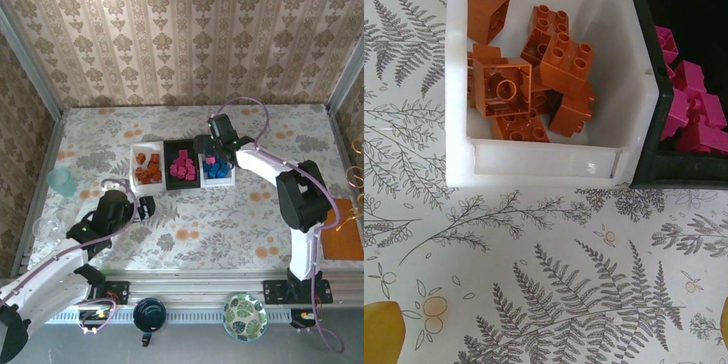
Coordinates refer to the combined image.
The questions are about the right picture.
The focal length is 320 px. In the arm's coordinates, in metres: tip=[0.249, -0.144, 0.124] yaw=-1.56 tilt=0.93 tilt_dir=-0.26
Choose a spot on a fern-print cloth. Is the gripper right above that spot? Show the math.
Fern-print cloth: pixel (561, 271)
Going straight down, the gripper lands at: (497, 330)
Offset right in the image ≈ 0.039 m
Offset up in the image ≈ 0.037 m
Image right, in the arm's axes = (cos(yaw), sin(yaw)) = (cos(-1.56), sin(-1.56)) = (0.011, -1.000)
Image up, in the arm's axes = (-sin(yaw), cos(yaw)) = (1.000, 0.011)
Move = offset right · image right + offset up · image up = 0.039 · (0.011, -1.000) + 0.037 · (1.000, 0.011) = (0.037, -0.039) m
New position = tip + move = (0.249, -0.144) + (0.037, -0.039) = (0.286, -0.183) m
Length of the move = √(0.037² + (-0.039)²) = 0.054 m
Lined up (within 0.02 m)? 0.054 ≥ 0.02, so no
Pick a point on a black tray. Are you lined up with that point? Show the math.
Black tray: pixel (700, 171)
Going straight down, the gripper lands at: (497, 330)
Offset right in the image ≈ 0.135 m
Offset up in the image ≈ 0.108 m
Image right, in the arm's axes = (cos(yaw), sin(yaw)) = (cos(-1.56), sin(-1.56)) = (0.011, -1.000)
Image up, in the arm's axes = (-sin(yaw), cos(yaw)) = (1.000, 0.011)
Move = offset right · image right + offset up · image up = 0.135 · (0.011, -1.000) + 0.108 · (1.000, 0.011) = (0.109, -0.134) m
New position = tip + move = (0.249, -0.144) + (0.109, -0.134) = (0.358, -0.278) m
Length of the move = √(0.109² + (-0.134)²) = 0.173 m
Lined up (within 0.02 m)? 0.173 ≥ 0.02, so no
